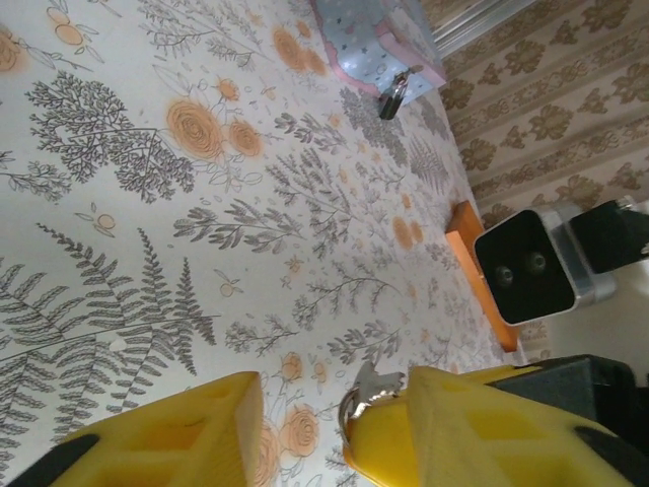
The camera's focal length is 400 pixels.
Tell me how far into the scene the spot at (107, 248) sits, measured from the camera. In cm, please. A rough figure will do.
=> 18cm
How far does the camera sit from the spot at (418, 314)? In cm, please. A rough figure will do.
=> 41cm
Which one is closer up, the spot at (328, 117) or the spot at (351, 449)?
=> the spot at (351, 449)
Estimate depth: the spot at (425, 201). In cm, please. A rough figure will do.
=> 53cm
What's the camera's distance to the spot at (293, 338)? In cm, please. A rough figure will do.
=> 26cm
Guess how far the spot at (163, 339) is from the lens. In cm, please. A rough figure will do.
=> 19cm
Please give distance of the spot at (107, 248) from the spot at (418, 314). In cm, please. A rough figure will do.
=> 31cm
